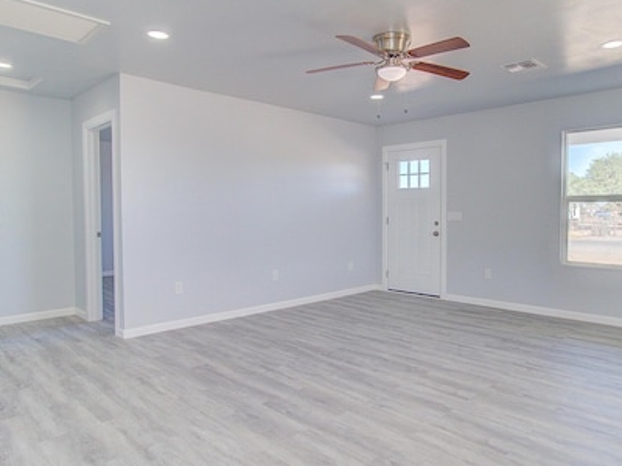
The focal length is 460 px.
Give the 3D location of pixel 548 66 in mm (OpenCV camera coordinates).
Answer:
(2093, -1473, 3801)

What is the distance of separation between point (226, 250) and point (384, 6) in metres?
3.34

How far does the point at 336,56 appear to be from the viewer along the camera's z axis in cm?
374

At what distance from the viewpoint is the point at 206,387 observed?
334 cm

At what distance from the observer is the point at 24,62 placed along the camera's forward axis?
4.29 metres

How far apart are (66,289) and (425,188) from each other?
4.76 m

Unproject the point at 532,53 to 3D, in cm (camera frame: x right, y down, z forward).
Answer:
(180, -145, 351)

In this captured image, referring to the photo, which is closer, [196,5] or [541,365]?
[196,5]

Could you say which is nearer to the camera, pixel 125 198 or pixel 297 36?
pixel 297 36

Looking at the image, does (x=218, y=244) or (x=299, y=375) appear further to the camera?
(x=218, y=244)

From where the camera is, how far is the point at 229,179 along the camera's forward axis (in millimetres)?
5354

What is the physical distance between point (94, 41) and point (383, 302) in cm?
431

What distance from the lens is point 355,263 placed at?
6.79 m

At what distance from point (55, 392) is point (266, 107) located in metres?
3.66

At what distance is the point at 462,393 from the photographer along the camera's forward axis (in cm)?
300

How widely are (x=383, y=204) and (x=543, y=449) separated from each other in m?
5.00

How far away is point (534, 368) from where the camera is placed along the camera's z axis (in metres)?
3.39

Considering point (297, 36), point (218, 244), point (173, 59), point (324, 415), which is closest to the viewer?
point (324, 415)

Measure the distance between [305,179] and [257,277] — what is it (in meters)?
1.45

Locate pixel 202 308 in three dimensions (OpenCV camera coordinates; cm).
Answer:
(-116, 83, 519)

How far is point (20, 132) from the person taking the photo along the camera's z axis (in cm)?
547

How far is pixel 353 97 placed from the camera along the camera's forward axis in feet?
16.7

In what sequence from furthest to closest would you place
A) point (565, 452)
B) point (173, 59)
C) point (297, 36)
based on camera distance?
point (173, 59) → point (297, 36) → point (565, 452)
